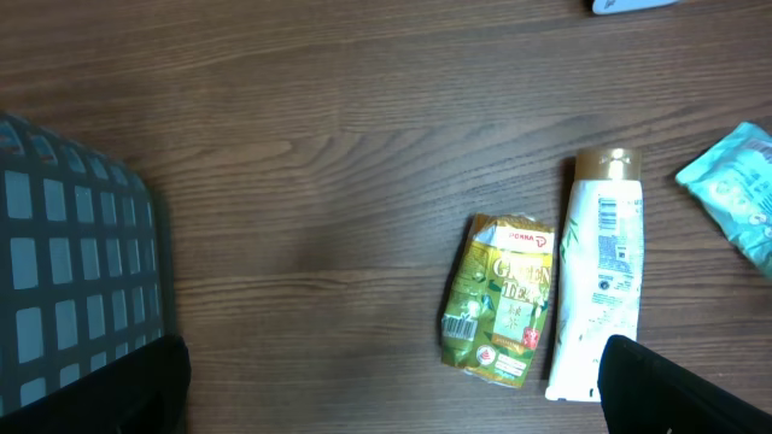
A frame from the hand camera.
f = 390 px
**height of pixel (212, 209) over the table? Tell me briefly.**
Its height is 0.0 inches.

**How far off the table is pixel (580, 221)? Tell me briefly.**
Its height is 1.4 inches.

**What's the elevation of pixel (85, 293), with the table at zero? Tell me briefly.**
It's 5.0 inches up.

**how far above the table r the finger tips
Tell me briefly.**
The drop is 10.2 inches.

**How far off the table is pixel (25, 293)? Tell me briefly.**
It's 6.7 inches up.

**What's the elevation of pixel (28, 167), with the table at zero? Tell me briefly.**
It's 6.3 inches up.

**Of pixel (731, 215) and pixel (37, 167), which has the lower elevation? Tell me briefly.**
Pixel (731, 215) is lower.

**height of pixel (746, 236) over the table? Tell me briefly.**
Its height is 0.7 inches.

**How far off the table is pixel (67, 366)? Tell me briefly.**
It's 5.7 inches up.

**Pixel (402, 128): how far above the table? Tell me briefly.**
It's 0.0 inches up.

